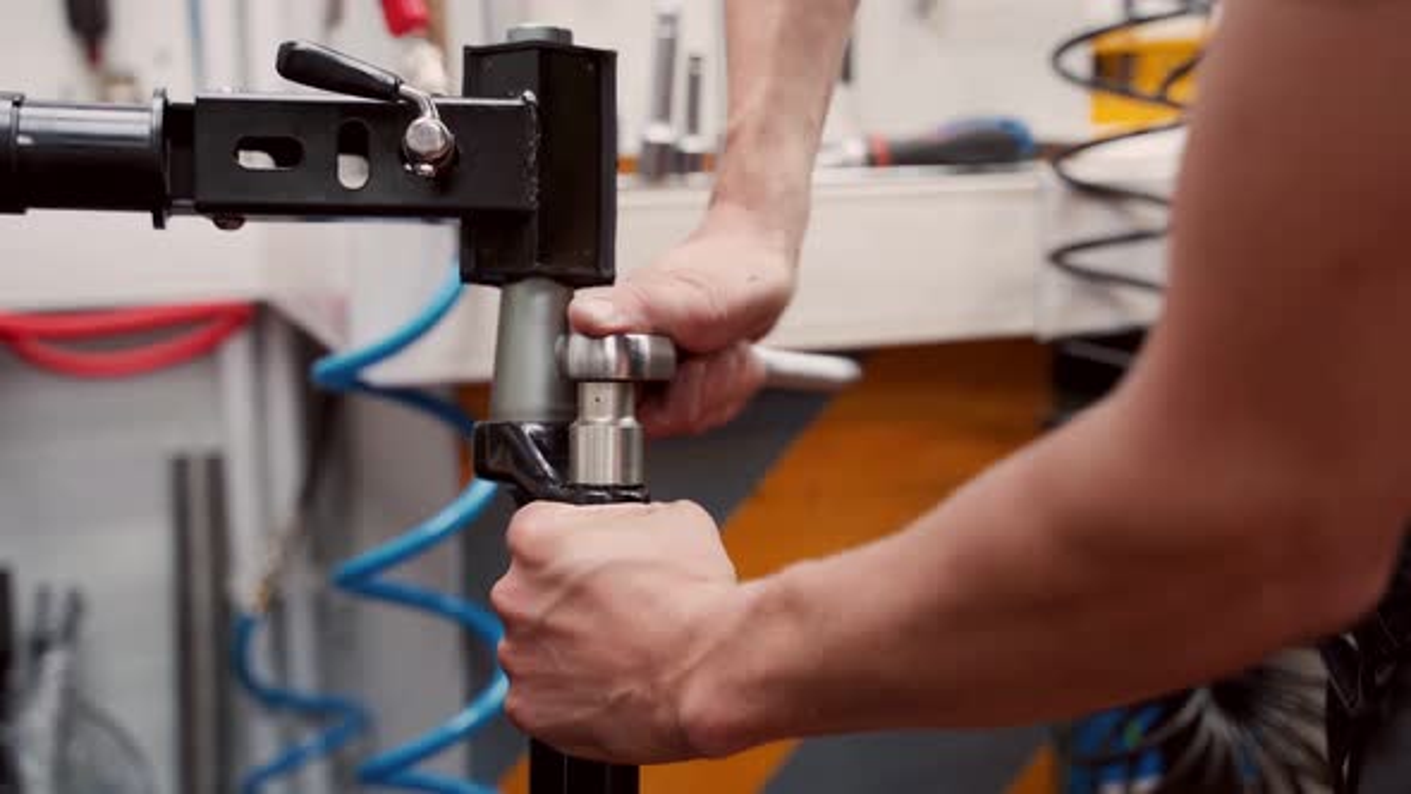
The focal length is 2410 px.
The estimated depth of the metal clamp seen at (374,87) from the camera is 34in.
The black metal bracket seen at (355,130) lies at roughly 35in from the camera.
End to end, the metal clamp seen at (374,87) spans about 3in.
